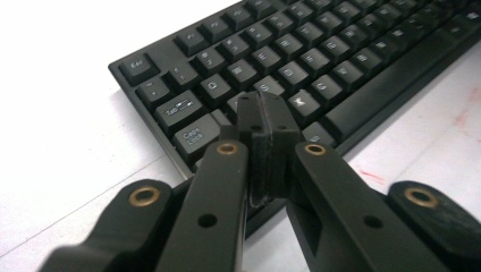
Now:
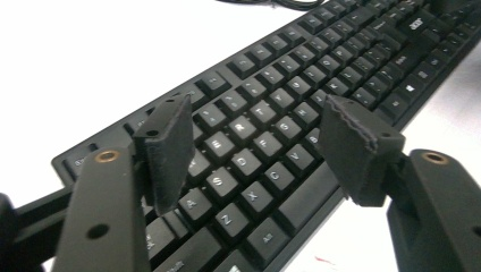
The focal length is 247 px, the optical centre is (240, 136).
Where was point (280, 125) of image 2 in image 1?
[327, 44]
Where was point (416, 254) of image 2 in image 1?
on the gripper
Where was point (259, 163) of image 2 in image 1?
[305, 75]
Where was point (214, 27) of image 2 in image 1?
out of view
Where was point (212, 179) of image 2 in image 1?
[259, 85]
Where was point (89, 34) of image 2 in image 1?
out of view
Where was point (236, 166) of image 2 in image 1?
[283, 76]
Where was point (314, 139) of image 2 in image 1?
[362, 58]
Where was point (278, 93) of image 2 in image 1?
[325, 16]
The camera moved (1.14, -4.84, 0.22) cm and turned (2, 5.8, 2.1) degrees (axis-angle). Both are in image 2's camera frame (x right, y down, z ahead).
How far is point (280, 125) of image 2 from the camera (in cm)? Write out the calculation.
In image 1: (327, 44)
Lens distortion: small
With the camera's turn undone = (327, 44) rotated by (-2, -5.8, -2.1) degrees = (296, 54)
Shift in y = 54 - 125 = -71 px
Pixels from centre = 54 - 136 = -82 px
Depth = (focal length · move down - pixels from centre · move ahead) / shift = (247 · (-4.84) - (-82) · 0.22) / (-71) = (-1195.48 - (-18.04)) / (-71) = -1177.44 / (-71) = 16.6 cm
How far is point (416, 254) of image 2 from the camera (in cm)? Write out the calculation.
In image 1: it moves with the camera, so can't triangulate
Depth ≈ 5.9 cm
